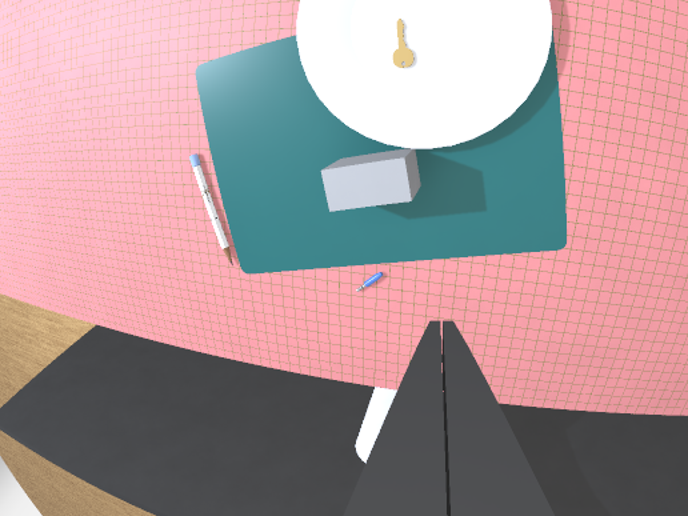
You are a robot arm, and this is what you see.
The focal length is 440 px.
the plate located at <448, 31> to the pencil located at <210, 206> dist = 12 inches
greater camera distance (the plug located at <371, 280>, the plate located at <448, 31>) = the plug
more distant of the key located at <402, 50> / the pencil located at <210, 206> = the pencil
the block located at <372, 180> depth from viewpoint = 15 inches
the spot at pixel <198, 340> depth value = 23 inches
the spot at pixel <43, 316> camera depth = 82 inches
